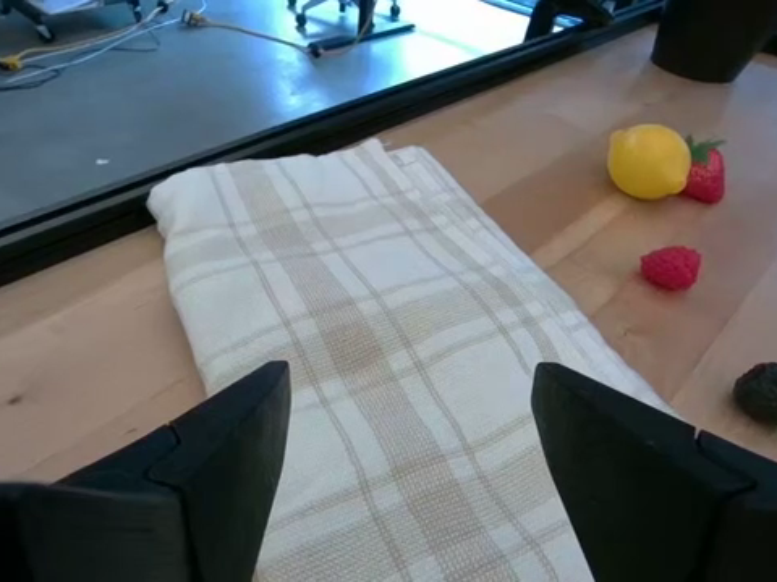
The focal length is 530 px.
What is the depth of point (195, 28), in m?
2.843
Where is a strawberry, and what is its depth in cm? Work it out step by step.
Location: (704, 185)
Opposite edges: (702, 201), (707, 141)
Apparent span = sqrt((707 - 702)**2 + (201 - 141)**2) = 60 px
Real span ~ 3.8 cm
Distance = focal length * real span / apparent span = 530 * 3.8 / 60 = 33.6 cm
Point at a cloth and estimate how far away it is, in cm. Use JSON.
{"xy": [348, 274], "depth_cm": 24.7}
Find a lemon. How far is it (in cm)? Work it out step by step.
Location: (648, 159)
Opposite edges: (649, 125), (649, 198)
Apparent span = 198 - 125 = 73 px
Real span ~ 4.5 cm
Distance = focal length * real span / apparent span = 530 * 4.5 / 73 = 32.7 cm
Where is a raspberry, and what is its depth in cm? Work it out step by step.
Location: (669, 264)
Opposite edges: (670, 248), (670, 290)
Apparent span = 290 - 248 = 42 px
Real span ~ 2.2 cm
Distance = focal length * real span / apparent span = 530 * 2.2 / 42 = 27.8 cm
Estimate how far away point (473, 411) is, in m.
0.202
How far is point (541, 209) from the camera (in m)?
0.326
